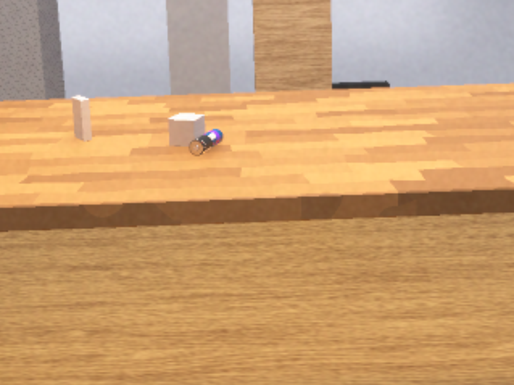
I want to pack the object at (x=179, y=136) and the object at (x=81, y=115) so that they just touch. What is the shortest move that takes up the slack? 125 millimetres
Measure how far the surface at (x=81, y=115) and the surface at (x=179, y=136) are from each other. 152 millimetres
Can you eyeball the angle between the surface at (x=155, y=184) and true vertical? 90 degrees
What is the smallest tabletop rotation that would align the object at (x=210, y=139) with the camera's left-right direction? 71 degrees
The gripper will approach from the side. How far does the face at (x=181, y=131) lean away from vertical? 0 degrees
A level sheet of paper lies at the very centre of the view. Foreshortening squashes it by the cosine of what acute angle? 73 degrees
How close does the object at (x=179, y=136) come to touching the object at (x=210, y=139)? 9 millimetres
